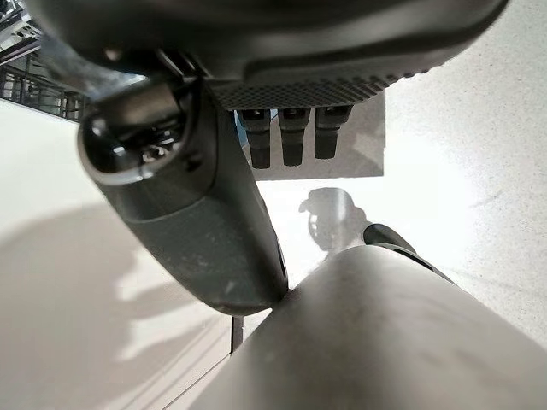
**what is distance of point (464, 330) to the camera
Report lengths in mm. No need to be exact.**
It's roughly 73mm from the lens.

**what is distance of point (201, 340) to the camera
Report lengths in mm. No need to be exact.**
It's roughly 524mm from the lens.

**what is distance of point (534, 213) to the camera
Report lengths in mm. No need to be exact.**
It's roughly 511mm from the lens.

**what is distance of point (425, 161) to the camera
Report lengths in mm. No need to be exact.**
It's roughly 578mm from the lens.

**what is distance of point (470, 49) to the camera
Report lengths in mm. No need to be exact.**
It's roughly 538mm from the lens.

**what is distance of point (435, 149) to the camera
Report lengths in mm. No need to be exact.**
It's roughly 569mm from the lens.

